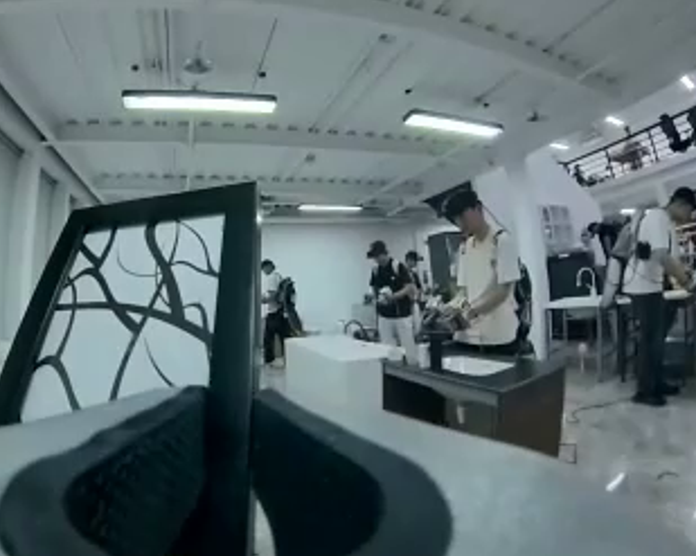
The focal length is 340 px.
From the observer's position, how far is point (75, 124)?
7.973ft

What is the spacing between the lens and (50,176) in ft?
9.49

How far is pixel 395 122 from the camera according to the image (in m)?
3.77

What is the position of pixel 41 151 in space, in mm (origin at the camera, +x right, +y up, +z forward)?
(-3045, 1237, 2347)

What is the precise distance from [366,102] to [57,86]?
2943 mm

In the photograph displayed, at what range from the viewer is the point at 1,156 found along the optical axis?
71.45 inches

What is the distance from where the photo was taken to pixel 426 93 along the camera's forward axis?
10.410ft

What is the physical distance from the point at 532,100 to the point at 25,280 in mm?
5608

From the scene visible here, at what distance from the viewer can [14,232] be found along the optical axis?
216.2 centimetres

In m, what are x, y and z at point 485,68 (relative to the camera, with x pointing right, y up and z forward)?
(1.358, 1.797, 2.835)

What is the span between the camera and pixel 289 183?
4997 millimetres

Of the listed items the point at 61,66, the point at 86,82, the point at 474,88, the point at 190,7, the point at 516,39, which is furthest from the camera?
the point at 474,88

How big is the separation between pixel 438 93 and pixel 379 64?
2.829 ft

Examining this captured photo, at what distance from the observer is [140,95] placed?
1853 mm

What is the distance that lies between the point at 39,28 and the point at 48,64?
424 millimetres

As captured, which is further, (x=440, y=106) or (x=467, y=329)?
(x=440, y=106)

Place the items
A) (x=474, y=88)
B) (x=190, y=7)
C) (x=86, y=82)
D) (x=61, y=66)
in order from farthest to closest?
(x=474, y=88) > (x=86, y=82) > (x=61, y=66) > (x=190, y=7)

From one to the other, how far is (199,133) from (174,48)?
49.33 inches

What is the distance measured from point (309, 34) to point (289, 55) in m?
0.26

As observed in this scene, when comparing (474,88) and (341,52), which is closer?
(341,52)

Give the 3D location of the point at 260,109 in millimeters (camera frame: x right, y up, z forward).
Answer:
(-626, 1317, 2389)

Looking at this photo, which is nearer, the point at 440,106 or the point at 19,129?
the point at 19,129

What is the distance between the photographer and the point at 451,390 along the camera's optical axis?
156.3cm
